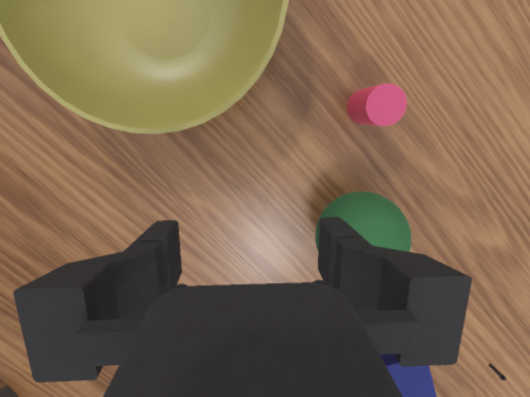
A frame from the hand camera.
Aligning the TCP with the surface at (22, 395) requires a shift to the left.
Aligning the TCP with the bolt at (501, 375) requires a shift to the right.
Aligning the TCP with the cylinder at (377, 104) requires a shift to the right.
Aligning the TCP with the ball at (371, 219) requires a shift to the right.
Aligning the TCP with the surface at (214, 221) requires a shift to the left.
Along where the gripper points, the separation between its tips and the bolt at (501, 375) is 10.6 cm.
